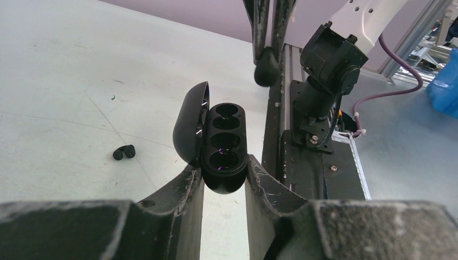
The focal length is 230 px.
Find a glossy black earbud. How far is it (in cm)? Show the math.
Position in the image: (128, 149)
Edges: (113, 154), (134, 150)
Span in pixels = √((134 − 113)² + (154 − 150)²) = 21 px
True span ≈ 2.6 cm
Depth = focal length × true span ÷ span in pixels = 230 × 2.6 ÷ 21 = 28.5 cm
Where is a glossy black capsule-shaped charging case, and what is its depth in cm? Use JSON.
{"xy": [210, 129], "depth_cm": 13.4}
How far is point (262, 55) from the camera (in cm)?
14.2
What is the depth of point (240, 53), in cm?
58.0
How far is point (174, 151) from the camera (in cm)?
32.1
